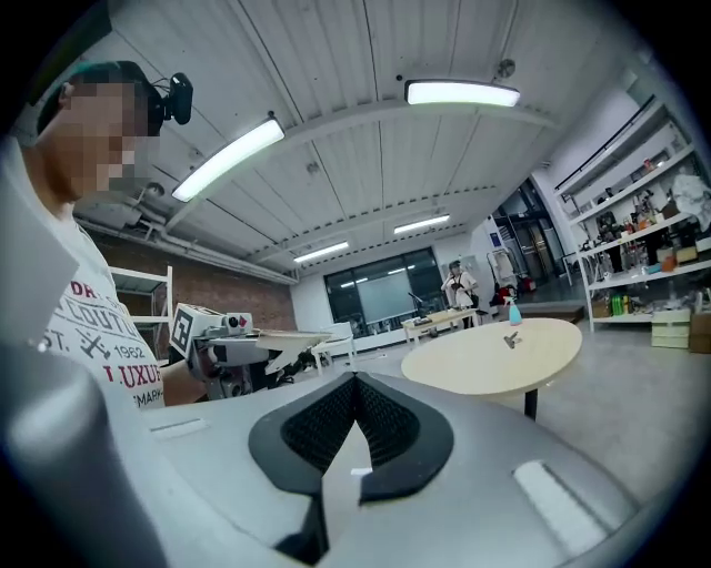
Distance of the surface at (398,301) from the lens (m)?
4.674 m or so.
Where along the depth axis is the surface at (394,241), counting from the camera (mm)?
Somewhere near 4626 mm.
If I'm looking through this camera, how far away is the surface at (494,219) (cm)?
The camera is 431.1 cm from the surface at (494,219).
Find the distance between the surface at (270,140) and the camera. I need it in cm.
It's roughly 98.5 cm from the lens.
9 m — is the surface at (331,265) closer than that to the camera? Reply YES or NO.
YES
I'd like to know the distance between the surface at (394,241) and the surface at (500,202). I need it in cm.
Best guess: 283.8 cm.
